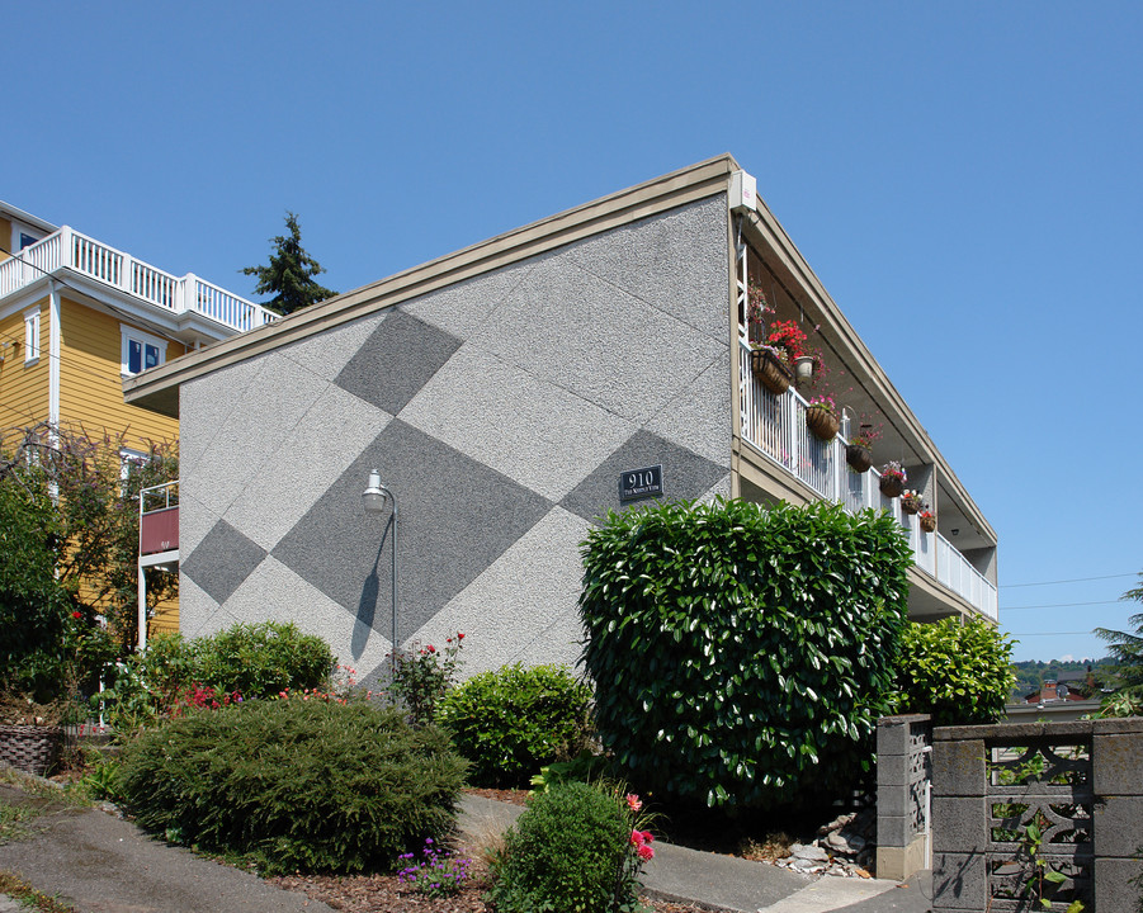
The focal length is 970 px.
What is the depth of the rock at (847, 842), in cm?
726.8
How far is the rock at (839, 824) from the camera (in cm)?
748.8
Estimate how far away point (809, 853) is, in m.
7.25
